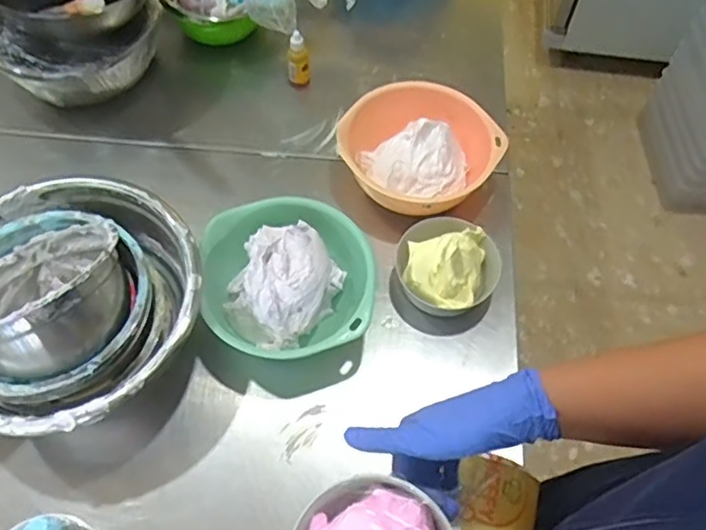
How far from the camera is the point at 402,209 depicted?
0.73m

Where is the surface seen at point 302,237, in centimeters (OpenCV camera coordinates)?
(-5.5, -2.9, 66.0)

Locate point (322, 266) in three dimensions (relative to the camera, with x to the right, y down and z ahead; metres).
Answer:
(-0.033, 0.001, 0.660)

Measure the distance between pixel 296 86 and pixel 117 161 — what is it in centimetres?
26.8

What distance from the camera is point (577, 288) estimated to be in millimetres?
1523

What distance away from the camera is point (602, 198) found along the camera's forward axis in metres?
1.70

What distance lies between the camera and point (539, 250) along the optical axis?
1560 millimetres

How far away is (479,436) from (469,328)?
0.28m

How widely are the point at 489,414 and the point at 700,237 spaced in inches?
58.35

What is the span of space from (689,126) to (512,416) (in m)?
1.40

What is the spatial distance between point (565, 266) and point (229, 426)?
1.14 metres

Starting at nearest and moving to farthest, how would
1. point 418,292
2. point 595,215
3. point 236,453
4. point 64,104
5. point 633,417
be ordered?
point 633,417, point 236,453, point 418,292, point 64,104, point 595,215

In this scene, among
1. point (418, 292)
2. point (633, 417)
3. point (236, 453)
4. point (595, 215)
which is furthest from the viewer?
point (595, 215)

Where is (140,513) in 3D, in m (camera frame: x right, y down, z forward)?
(-0.205, 0.239, 0.596)

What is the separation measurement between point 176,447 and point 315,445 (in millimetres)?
142

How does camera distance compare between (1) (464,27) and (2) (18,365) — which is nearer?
(2) (18,365)

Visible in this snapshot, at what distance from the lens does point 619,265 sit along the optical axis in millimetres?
1566

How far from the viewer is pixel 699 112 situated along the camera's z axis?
150.0 centimetres

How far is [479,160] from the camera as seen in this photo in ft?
2.52

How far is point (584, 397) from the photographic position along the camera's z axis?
0.42 meters

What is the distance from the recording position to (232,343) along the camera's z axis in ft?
2.01

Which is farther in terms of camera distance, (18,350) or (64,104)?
(64,104)

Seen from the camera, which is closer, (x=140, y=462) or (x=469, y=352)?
(x=140, y=462)
